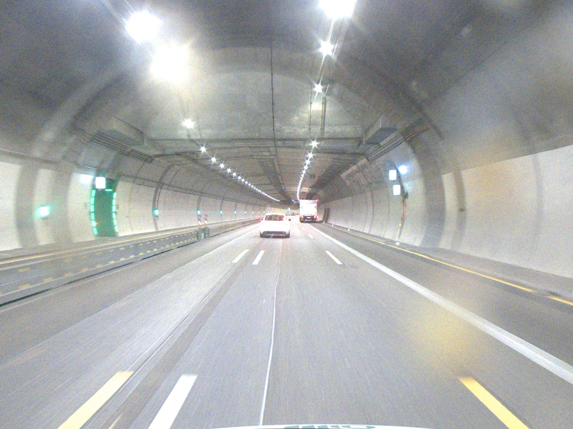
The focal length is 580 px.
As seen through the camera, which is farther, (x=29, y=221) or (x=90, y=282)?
(x=29, y=221)

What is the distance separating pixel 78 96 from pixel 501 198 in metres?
15.7

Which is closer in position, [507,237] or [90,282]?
[90,282]

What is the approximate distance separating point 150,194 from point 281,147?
10.6m

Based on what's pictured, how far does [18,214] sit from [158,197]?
68.5 feet

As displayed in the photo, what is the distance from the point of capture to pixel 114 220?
31931mm

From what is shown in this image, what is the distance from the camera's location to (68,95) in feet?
70.0

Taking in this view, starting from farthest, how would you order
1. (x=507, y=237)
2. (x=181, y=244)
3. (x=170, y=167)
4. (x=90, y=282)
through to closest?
1. (x=170, y=167)
2. (x=181, y=244)
3. (x=507, y=237)
4. (x=90, y=282)

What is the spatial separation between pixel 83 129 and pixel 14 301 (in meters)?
16.5

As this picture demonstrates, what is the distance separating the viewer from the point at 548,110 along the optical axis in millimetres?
13880

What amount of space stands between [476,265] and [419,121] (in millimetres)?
8735

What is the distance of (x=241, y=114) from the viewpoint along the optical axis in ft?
96.7

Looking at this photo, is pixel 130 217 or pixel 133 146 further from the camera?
pixel 130 217

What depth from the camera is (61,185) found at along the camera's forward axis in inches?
987

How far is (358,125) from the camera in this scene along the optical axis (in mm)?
30294

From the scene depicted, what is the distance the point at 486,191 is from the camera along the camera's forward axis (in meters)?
19.7

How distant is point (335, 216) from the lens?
76.7m

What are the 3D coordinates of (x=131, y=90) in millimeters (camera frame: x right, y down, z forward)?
(-6667, -5062, 24951)

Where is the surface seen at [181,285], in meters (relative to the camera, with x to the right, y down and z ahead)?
(-2.18, 1.41, 12.08)

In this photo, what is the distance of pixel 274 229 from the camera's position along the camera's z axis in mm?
33510

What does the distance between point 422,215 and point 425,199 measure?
90 cm

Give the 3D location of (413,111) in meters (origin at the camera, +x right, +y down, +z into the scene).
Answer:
(5.10, -3.95, 23.09)

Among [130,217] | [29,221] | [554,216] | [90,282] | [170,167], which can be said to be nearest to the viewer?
[90,282]
